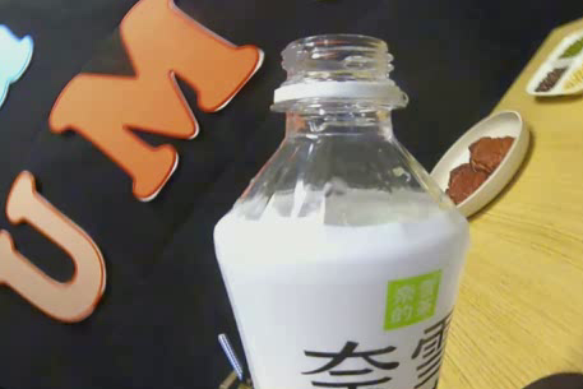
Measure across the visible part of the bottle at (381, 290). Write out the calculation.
Physical size ≈ 5.2 cm
Endpoints: (237, 328), (462, 270)
Size in pixels = √((462 - 237)² + (328 - 270)²) = 232 px
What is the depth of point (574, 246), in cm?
31.4
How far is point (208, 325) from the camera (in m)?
0.70
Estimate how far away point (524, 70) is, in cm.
68.5
